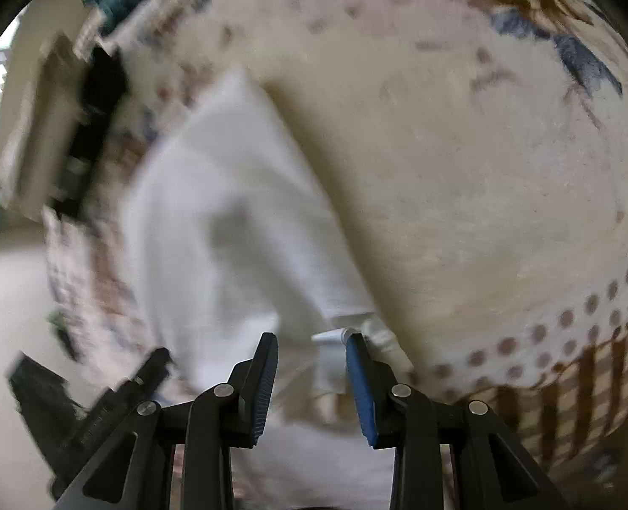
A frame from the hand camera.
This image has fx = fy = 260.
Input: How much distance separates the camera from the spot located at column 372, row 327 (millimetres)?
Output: 133
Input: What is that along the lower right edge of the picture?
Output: It is part of a patterned cloth with brown dots and a brown-and-cream checked or striped border.
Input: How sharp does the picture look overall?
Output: Rather soft, with blurry areas on the left
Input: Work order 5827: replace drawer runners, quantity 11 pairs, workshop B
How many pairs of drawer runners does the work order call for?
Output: The work order calls for 11 pairs of drawer runners.
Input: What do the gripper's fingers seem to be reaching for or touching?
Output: The fingers are at the edge of a piece of white fabric, with a small fold of it beside the right finger.
